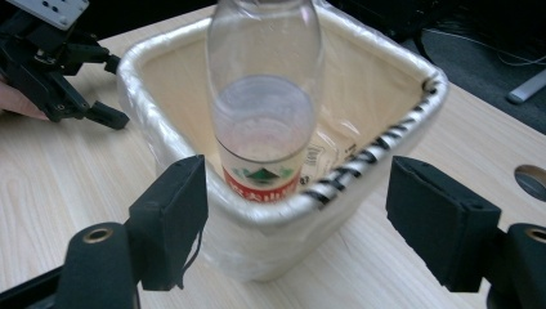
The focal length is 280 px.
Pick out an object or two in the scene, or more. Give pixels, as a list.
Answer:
- bottle (265, 102)

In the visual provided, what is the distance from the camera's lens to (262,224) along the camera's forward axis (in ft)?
0.38

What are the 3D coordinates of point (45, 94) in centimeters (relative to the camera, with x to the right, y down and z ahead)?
(-21.4, -5.6, 26.3)

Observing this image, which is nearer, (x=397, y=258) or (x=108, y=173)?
(x=397, y=258)

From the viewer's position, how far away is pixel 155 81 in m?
0.19

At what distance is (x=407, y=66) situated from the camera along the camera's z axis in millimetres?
178

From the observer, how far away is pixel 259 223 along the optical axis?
11.5 cm

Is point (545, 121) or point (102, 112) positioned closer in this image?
point (102, 112)

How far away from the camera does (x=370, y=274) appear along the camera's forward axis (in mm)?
241

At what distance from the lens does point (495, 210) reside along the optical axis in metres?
0.07

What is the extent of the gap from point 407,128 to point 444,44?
1.87 m

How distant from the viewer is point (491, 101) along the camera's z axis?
4.384 ft

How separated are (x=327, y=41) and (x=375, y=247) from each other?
18.5cm

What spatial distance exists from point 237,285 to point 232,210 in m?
0.14

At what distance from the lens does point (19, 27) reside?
9.79 inches

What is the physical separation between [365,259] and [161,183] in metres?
0.22

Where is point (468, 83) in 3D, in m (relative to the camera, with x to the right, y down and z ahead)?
(0.997, -0.363, 1.417)
